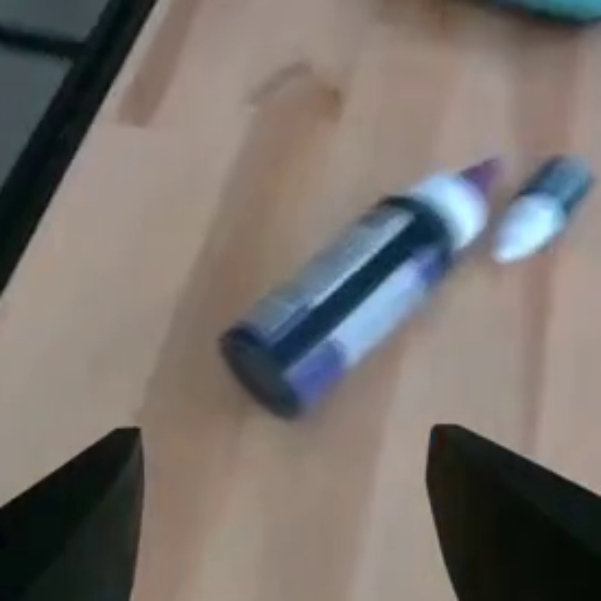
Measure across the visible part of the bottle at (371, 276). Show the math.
Actual size ≈ 3.2 cm
Edge pixels: (336, 238), (408, 315)
Size in pixels = √((408 - 336)² + (315 - 238)²) = 105 px
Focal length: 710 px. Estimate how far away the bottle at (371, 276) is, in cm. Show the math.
Depth = focal length · actual size / size in pixels = 710 · 3.2 / 105 = 21.6 cm
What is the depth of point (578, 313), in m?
0.244
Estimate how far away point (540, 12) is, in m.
0.314
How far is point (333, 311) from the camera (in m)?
0.209
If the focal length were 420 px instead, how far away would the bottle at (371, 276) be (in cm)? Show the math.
Depth = focal length · actual size / size in pixels = 420 · 3.2 / 105 = 12.8 cm
